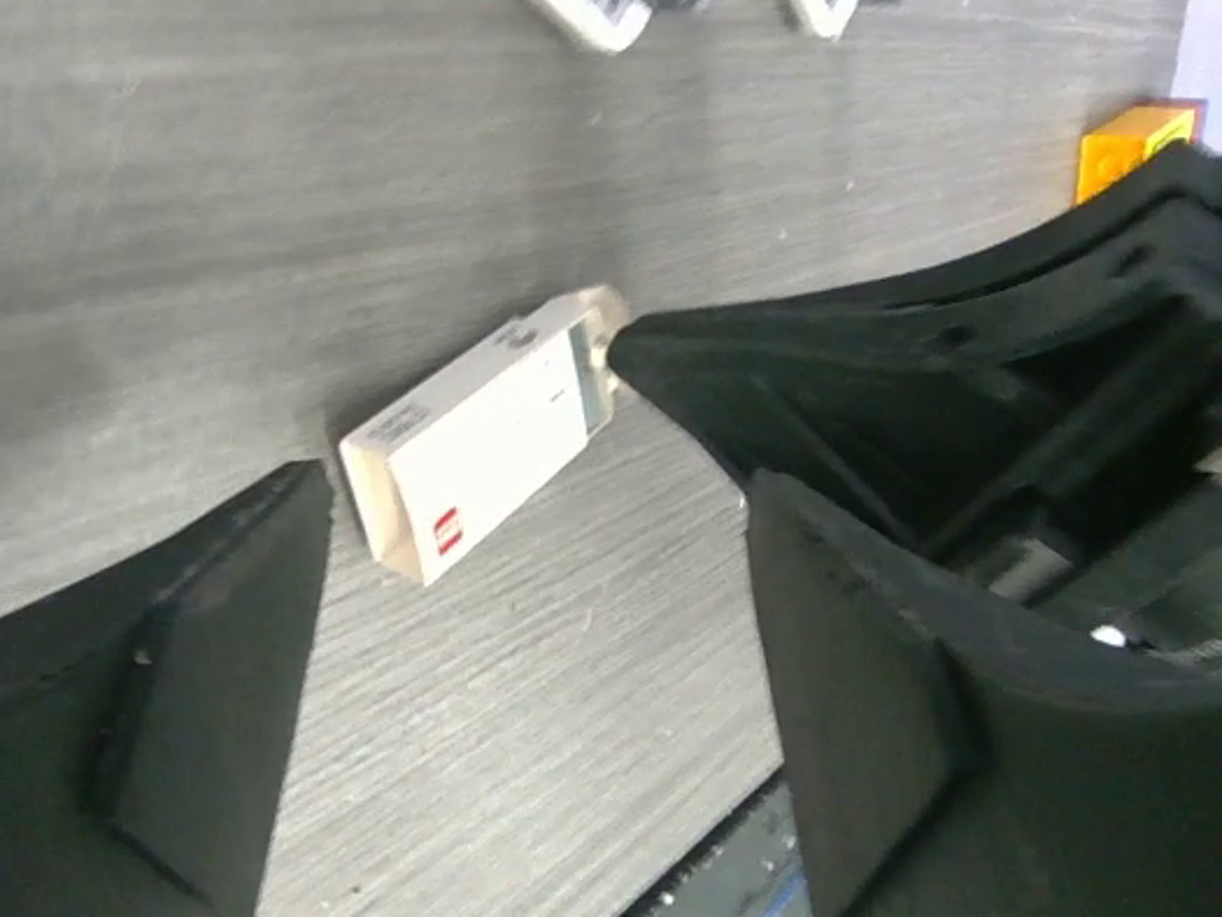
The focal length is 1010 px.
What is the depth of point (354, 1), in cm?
18.2
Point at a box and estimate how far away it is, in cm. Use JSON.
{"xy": [473, 441], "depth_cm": 20.4}
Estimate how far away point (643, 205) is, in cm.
25.7
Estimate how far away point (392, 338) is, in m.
0.204
